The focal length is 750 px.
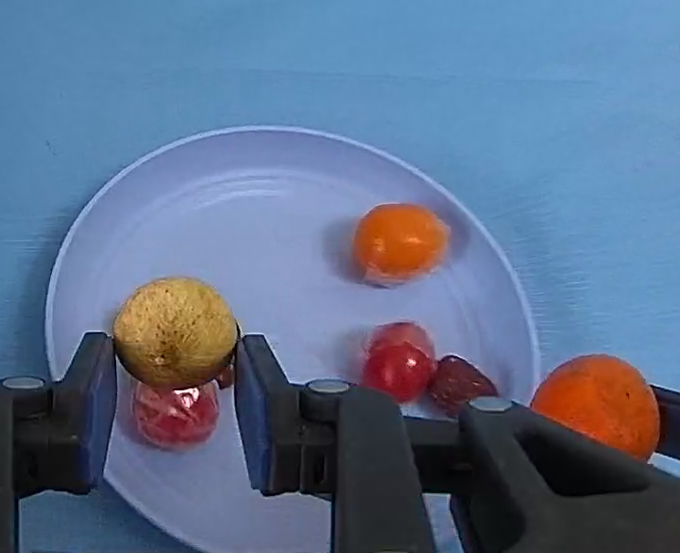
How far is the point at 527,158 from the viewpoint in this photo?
41.0cm

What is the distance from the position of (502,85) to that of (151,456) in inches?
11.92

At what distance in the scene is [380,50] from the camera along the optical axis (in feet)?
1.399

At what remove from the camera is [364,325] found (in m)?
0.317

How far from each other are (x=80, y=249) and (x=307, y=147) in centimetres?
11.7

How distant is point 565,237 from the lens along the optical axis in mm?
384

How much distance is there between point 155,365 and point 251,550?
5.12 inches

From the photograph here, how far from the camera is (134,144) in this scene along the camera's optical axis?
0.342m

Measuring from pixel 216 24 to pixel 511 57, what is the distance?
18.9cm

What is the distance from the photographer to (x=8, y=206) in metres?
0.301

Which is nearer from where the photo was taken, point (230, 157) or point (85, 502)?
point (85, 502)

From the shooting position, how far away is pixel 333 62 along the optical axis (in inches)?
16.20

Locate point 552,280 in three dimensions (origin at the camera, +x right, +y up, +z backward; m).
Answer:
(0.107, -0.004, -0.366)

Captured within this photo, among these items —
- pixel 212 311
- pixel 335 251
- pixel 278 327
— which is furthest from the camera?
pixel 335 251

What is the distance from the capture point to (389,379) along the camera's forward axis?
0.290 metres

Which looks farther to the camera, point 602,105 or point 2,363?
point 602,105

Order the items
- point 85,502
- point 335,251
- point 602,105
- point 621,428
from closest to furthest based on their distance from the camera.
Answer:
point 621,428
point 85,502
point 335,251
point 602,105

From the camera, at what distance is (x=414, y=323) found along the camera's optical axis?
12.74 inches

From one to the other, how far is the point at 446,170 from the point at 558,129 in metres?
0.090

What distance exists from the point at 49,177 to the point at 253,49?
14.5 centimetres

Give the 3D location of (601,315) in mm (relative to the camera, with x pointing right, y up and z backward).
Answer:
(133, -22, -362)

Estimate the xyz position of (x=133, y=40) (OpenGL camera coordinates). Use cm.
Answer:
(-11.1, 12.9, -38.2)

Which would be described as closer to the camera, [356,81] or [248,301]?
[248,301]
